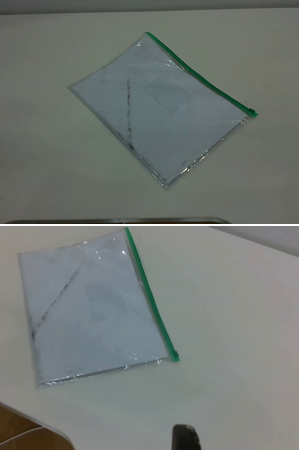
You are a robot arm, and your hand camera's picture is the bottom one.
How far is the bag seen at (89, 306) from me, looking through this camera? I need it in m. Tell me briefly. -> The bag seen at (89, 306) lies at roughly 0.609 metres from the camera.
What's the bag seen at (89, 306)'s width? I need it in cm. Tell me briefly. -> The width across the bag seen at (89, 306) works out to 23.6 centimetres.
